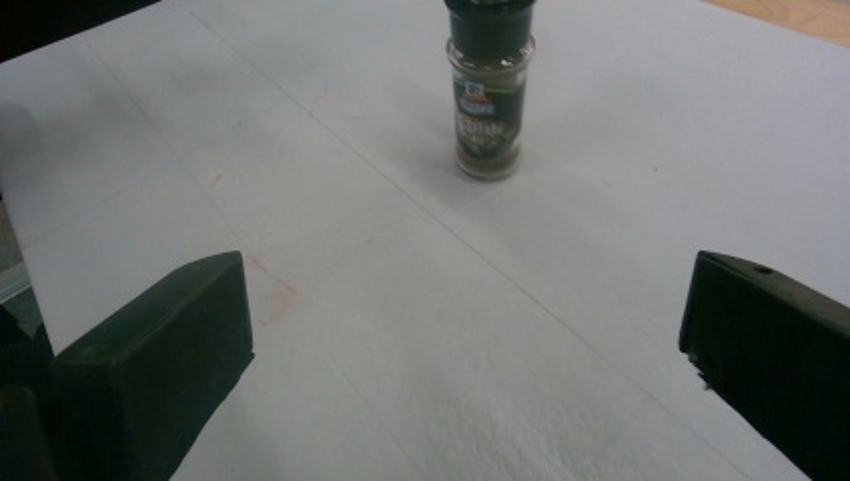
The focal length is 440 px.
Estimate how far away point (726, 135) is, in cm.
26.6
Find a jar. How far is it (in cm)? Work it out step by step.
Pixel: (488, 99)
Endpoints: (452, 90), (524, 90)
Apparent span = 524 - 452 = 72 px
Physical span: about 3.6 cm
Distance = focal length * physical span / apparent span = 440 * 3.6 / 72 = 22.0 cm
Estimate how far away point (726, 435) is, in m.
0.173
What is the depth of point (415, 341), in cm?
20.9
